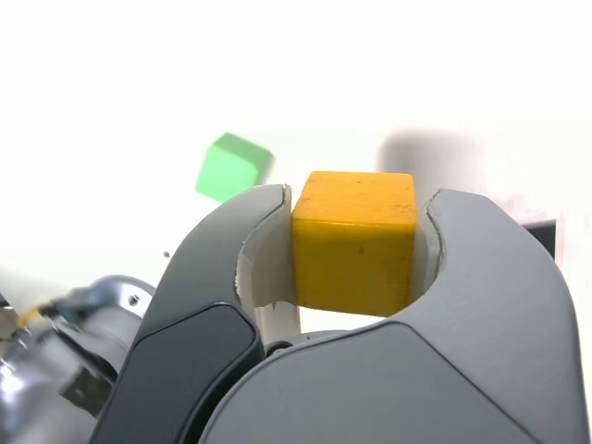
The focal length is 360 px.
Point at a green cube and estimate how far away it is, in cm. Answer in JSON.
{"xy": [237, 164], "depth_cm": 24.7}
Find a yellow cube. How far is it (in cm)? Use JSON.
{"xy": [354, 219], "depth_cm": 10.3}
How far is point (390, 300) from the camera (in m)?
0.112
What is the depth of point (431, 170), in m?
0.266
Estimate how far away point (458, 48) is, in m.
0.226
